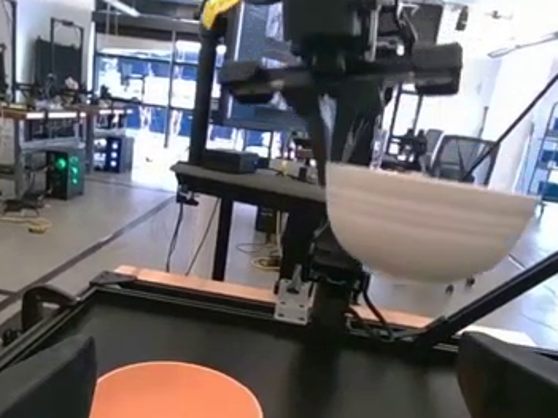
**Question:** How much up or down, in end-effector terms, separates the jaws' aim from the pink bowl at column 177, row 417? Measure in cm.
**Answer:** down by 23.6

**Question:** From where this photo was taken, how far away is the pink bowl at column 177, row 417? Measure in cm.
**Answer:** 47.9

**Question:** Does the white top bowl at column 428, row 228 lie closer than 12 centimetres to the tips of the claw?
**Answer:** no

